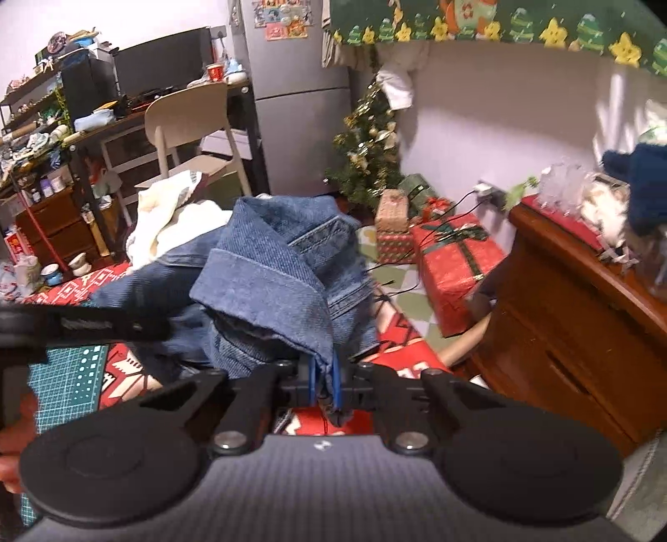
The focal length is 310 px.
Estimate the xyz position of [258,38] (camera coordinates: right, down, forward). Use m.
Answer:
(-0.285, -1.063, 1.067)

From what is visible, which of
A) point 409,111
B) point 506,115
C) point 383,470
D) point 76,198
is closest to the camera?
point 383,470

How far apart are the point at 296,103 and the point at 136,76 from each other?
40.09 inches

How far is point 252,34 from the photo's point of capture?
3.438ft

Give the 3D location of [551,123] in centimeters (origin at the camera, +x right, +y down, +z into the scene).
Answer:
(56.7, -37.8, 54.1)

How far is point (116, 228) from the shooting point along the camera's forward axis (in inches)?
62.31

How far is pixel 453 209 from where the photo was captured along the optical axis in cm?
103.1

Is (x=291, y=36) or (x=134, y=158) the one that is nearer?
(x=291, y=36)

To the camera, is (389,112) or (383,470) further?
(389,112)

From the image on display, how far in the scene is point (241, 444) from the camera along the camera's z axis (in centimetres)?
5.3

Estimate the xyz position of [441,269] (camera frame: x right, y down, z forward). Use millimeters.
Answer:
(305, -16, 754)

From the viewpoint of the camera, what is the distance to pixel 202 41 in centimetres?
135.2

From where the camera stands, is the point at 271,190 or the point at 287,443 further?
the point at 271,190

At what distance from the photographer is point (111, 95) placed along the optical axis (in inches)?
50.03

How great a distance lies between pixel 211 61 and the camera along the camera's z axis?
1445 millimetres

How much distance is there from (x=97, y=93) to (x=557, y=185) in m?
2.04

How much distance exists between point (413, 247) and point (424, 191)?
24.1 centimetres

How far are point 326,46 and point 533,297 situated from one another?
47.79 inches

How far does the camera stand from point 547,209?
1.225 ft

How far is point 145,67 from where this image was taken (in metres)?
1.28

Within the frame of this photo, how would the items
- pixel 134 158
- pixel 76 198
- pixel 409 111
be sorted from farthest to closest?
pixel 134 158 > pixel 76 198 > pixel 409 111

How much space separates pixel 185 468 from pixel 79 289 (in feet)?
1.44

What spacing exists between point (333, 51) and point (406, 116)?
1.411 feet
